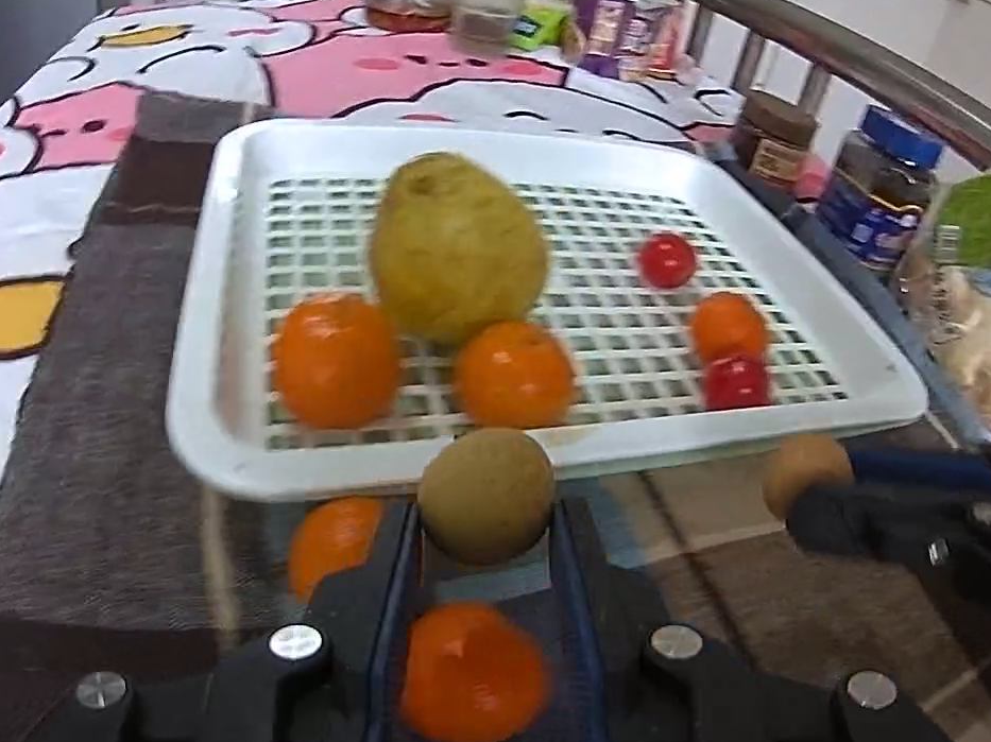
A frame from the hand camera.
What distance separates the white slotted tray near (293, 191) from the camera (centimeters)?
~33.8 centimeters

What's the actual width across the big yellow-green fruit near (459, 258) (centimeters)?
~6.1 centimeters

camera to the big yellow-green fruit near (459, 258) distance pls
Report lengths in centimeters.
~21.9 centimeters

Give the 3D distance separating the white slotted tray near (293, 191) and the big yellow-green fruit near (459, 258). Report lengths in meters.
~0.162 meters

